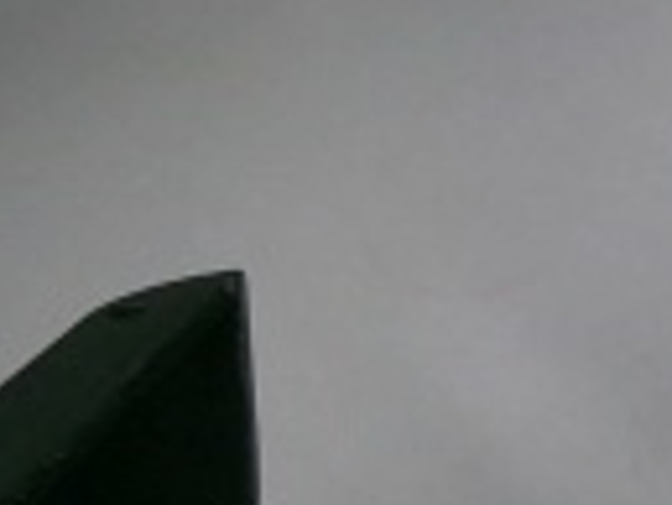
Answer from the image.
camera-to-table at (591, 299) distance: 17.4 cm
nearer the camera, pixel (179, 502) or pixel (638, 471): Pixel (179, 502)
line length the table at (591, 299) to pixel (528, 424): 2.4 cm
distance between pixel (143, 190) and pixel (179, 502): 13.6 cm
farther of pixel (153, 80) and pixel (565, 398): Pixel (153, 80)
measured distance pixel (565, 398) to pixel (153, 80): 11.3 cm
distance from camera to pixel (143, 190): 21.4 cm
